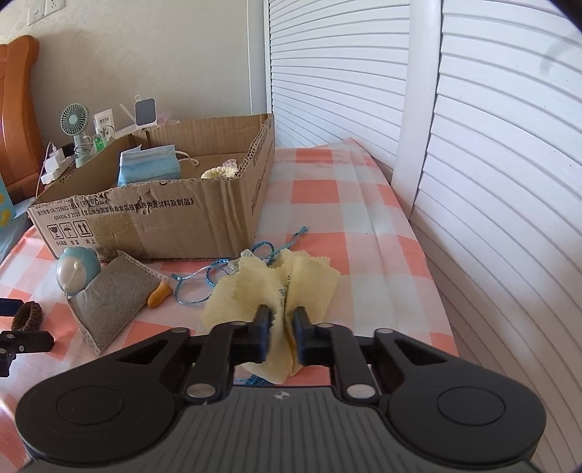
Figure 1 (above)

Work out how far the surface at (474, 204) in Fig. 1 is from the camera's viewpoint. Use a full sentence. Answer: Relative to the camera, the surface at (474, 204) in Fig. 1 sits at a depth of 0.227 m.
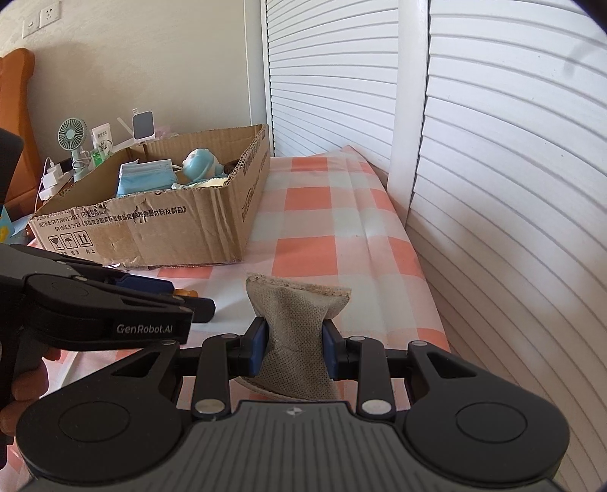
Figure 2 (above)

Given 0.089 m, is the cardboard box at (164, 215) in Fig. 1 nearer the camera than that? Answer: No.
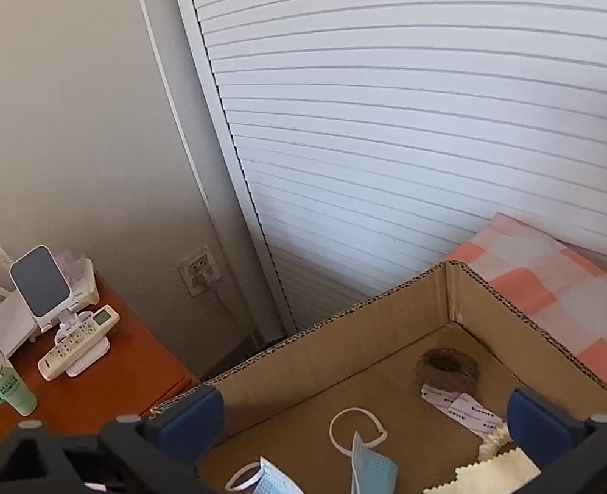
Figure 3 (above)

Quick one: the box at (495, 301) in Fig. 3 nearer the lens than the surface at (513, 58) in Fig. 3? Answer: Yes.
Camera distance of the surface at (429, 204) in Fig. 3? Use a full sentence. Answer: The distance between the lens and the surface at (429, 204) in Fig. 3 is 0.553 m.
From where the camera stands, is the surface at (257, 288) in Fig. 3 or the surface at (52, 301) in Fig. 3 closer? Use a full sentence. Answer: From the camera's viewpoint, the closer of the surface at (257, 288) in Fig. 3 and the surface at (52, 301) in Fig. 3 is the surface at (52, 301) in Fig. 3.
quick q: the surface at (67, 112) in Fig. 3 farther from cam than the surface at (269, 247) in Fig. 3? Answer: No.
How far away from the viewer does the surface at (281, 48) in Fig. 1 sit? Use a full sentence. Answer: The surface at (281, 48) in Fig. 1 appears at a camera distance of 0.662 m.
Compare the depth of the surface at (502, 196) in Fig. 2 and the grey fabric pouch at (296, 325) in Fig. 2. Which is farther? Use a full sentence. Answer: Of the surface at (502, 196) in Fig. 2 and the grey fabric pouch at (296, 325) in Fig. 2, the one farther from the camera is the surface at (502, 196) in Fig. 2.
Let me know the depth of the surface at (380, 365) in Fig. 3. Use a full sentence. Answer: The camera sees the surface at (380, 365) in Fig. 3 at a depth of 0.336 m.
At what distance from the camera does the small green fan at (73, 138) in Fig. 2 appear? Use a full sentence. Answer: The small green fan at (73, 138) in Fig. 2 appears at a camera distance of 0.586 m.
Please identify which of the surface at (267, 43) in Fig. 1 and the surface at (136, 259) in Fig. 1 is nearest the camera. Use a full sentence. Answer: Comparing the surface at (267, 43) in Fig. 1 and the surface at (136, 259) in Fig. 1, the smaller distance from the camera belongs to the surface at (136, 259) in Fig. 1.
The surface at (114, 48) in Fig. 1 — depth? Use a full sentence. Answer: Looking through the camera, the surface at (114, 48) in Fig. 1 is about 0.597 m away.
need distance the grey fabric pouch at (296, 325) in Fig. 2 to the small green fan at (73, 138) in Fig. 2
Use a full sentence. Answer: The distance of the grey fabric pouch at (296, 325) in Fig. 2 from the small green fan at (73, 138) in Fig. 2 is about 0.887 m.
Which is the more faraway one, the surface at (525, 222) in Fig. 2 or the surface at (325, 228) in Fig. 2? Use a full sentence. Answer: As for the surface at (525, 222) in Fig. 2 and the surface at (325, 228) in Fig. 2, the farther away is the surface at (325, 228) in Fig. 2.
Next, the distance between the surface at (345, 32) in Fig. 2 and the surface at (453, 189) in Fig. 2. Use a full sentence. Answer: A straight line from the surface at (345, 32) in Fig. 2 to the surface at (453, 189) in Fig. 2 would be 0.359 m long.
